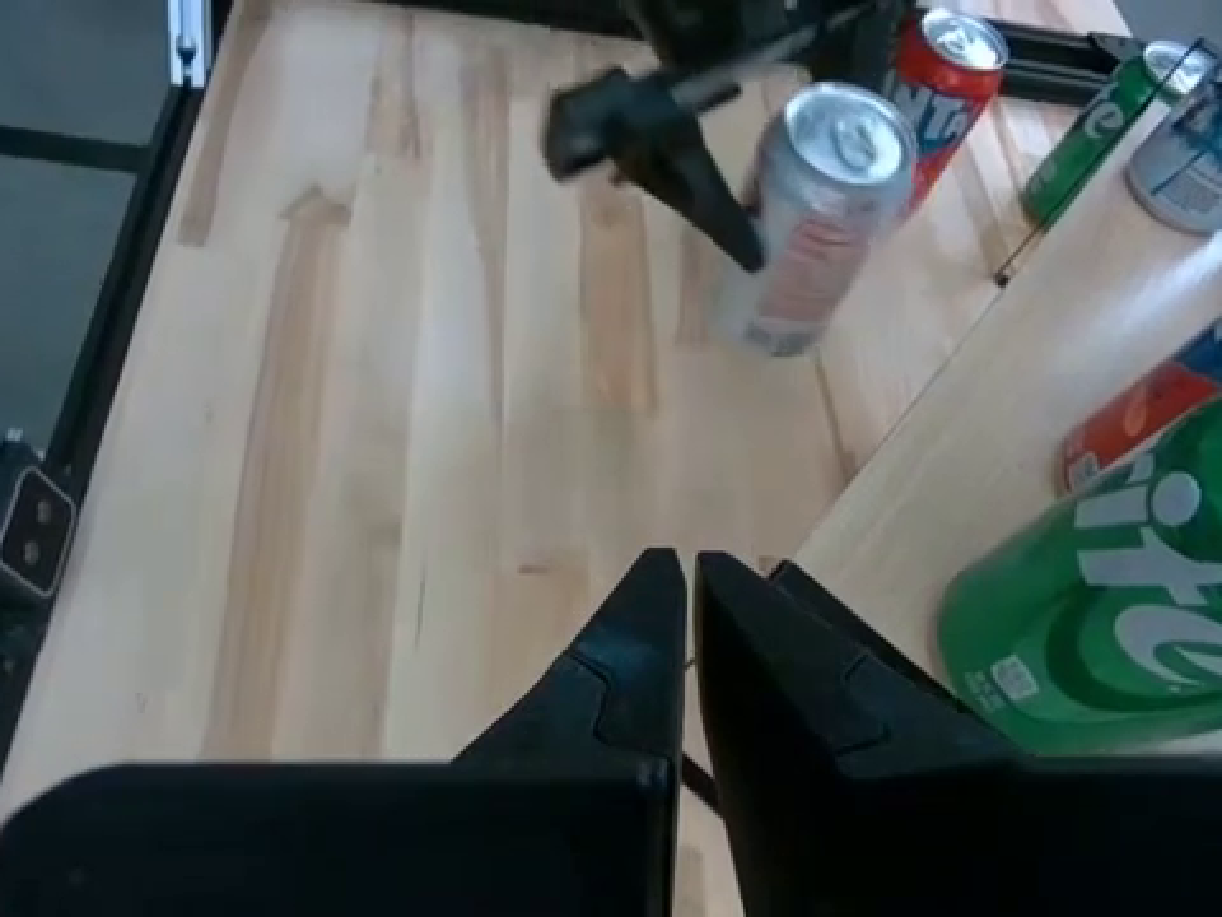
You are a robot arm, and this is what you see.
[request] Suppose a robot must pull the silver Diet Coke can near 838,154, not push it, so it lines up with the image centre. Which side of the silver Diet Coke can near 838,154 should the gripper hold, right or left?
[reply] left
[request] To reach the silver Diet Coke can near 838,154 from the image centre, should the gripper move away from or towards the image's left edge?
[reply] away from
[request] If a gradient fades the image to black at its top edge, which of the silver Diet Coke can near 838,154 or the green Sprite can near 1218,594 would be dimmed more?
[reply] the silver Diet Coke can
[request] Would the camera flash's light be stronger by the time it reached the green Sprite can near 1218,594 than at the silver Diet Coke can near 838,154?
[reply] yes
[request] Which side of the green Sprite can near 1218,594 would you tap to send it away from the middle of the picture, right or left?
[reply] left
[request] Tearing strips off a print of this image starting at its bottom, which of the silver Diet Coke can near 838,154 or the green Sprite can near 1218,594 is torn away first?
[reply] the green Sprite can
